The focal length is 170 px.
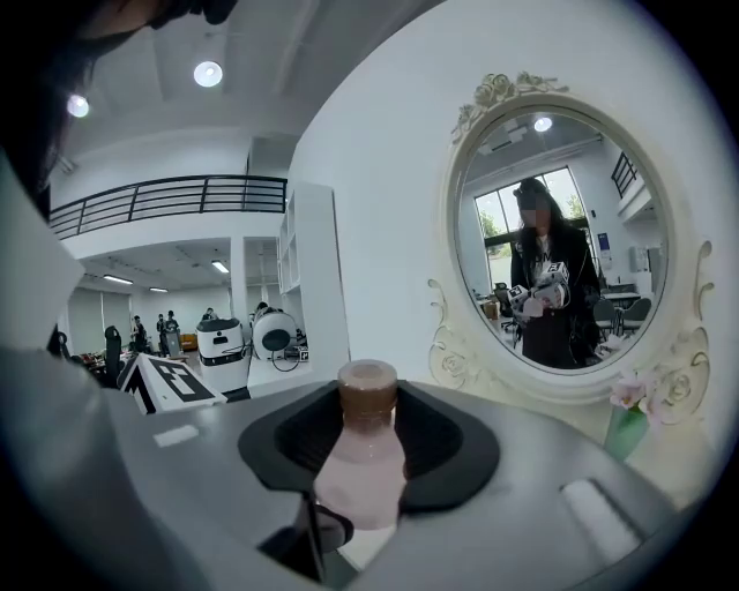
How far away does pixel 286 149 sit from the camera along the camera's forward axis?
340.6 centimetres

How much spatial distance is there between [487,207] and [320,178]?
1345 mm

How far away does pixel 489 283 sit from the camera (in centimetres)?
34.7

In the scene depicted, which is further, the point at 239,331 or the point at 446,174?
the point at 239,331

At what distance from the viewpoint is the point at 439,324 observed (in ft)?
1.425

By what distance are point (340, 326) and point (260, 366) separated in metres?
0.600

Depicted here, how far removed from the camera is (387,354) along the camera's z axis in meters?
0.665

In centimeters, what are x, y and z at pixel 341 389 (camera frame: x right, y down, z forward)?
(-1.7, 5.6, 9.4)

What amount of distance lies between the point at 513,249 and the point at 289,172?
4.035 meters

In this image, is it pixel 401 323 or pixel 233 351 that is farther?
pixel 233 351

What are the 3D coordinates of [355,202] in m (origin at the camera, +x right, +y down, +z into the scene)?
(-0.071, -0.444, 0.776)

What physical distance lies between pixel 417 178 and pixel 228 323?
2.263 meters

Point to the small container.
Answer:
(360, 462)

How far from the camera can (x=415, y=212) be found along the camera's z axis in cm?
46.1

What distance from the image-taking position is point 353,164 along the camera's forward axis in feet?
2.454

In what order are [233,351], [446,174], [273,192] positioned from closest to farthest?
1. [446,174]
2. [233,351]
3. [273,192]

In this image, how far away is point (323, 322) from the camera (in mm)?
962

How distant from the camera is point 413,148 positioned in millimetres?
420
